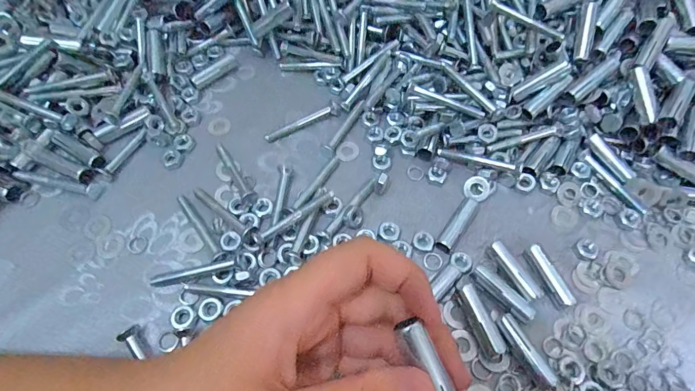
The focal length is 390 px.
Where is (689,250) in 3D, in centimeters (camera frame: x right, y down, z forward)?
(21.3, 3.4, 24.5)

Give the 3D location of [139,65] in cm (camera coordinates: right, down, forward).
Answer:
(-15.8, -9.9, 29.9)

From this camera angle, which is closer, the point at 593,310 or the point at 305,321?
the point at 305,321

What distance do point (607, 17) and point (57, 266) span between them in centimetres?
39.6

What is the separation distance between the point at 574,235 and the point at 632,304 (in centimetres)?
4.9

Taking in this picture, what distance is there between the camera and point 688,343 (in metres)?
0.218

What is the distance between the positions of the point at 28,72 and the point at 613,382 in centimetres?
41.1

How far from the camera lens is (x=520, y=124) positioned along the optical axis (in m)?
0.279

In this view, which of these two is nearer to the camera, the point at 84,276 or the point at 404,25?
the point at 84,276

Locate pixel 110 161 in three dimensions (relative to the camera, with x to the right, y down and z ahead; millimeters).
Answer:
(-161, -23, 267)

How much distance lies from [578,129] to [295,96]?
206mm

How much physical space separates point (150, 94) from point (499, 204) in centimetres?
26.0

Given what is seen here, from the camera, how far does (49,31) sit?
0.294 metres

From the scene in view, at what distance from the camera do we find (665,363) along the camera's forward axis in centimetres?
21.3

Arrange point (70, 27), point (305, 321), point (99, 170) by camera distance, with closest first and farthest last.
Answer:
1. point (305, 321)
2. point (99, 170)
3. point (70, 27)

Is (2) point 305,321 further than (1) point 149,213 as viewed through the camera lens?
No

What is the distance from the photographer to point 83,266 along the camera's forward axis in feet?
0.762

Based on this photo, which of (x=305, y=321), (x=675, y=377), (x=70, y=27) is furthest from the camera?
(x=70, y=27)

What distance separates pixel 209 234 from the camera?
0.793ft

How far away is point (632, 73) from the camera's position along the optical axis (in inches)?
10.47

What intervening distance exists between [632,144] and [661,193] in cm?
3.8

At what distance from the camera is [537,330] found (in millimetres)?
220

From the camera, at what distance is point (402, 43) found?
1.002ft
